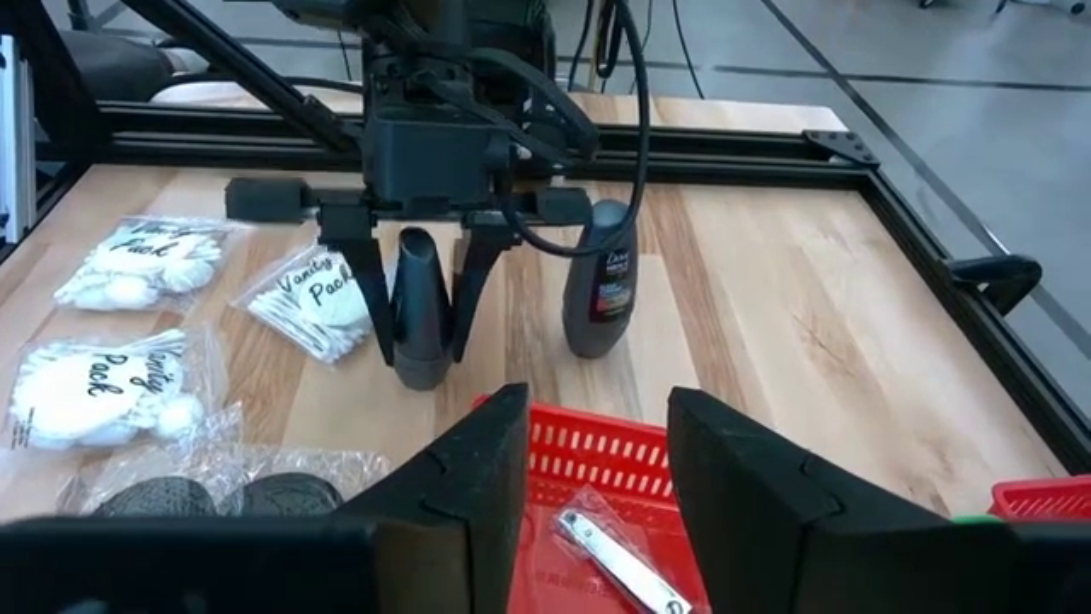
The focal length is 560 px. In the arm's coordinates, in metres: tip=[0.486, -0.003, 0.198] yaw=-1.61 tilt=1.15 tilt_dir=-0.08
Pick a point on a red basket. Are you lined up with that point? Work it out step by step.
Red basket: at (571, 451)
Going straight down, the gripper lands: below the picture
Offset right in the picture: about 0.016 m
Offset up in the picture: about 0.095 m
Picture right, in the arm's axes = (cos(yaw), sin(yaw)) = (cos(-1.61), sin(-1.61)) = (-0.039, -0.999)
Picture up, in the arm's axes = (-sin(yaw), cos(yaw)) = (0.999, -0.039)
Move = offset right * picture right + offset up * picture up = 0.016 * (-0.039, -0.999) + 0.095 * (0.999, -0.039) = (0.094, -0.020) m
New position = tip + move = (0.486, -0.003) + (0.094, -0.020) = (0.580, -0.023) m
Length of the move = sqrt(0.094^2 + (-0.020)^2) = 0.096 m
Lined up (within 0.02 m)? 0.096 >= 0.02, so no
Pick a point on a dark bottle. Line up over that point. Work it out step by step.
Dark bottle: at (421, 290)
Going straight down, the gripper lands: below the picture
Offset right in the picture: about -0.068 m
Offset up in the picture: about 0.151 m
Picture right, in the arm's axes = (cos(yaw), sin(yaw)) = (cos(-1.61), sin(-1.61)) = (-0.039, -0.999)
Picture up, in the arm's axes = (-sin(yaw), cos(yaw)) = (0.999, -0.039)
Move = offset right * picture right + offset up * picture up = -0.068 * (-0.039, -0.999) + 0.151 * (0.999, -0.039) = (0.154, 0.062) m
New position = tip + move = (0.486, -0.003) + (0.154, 0.062) = (0.640, 0.059) m
Length of the move = sqrt(0.154^2 + 0.062^2) = 0.166 m
Lined up already (within 0.02 m)? 0.166 >= 0.02, so no
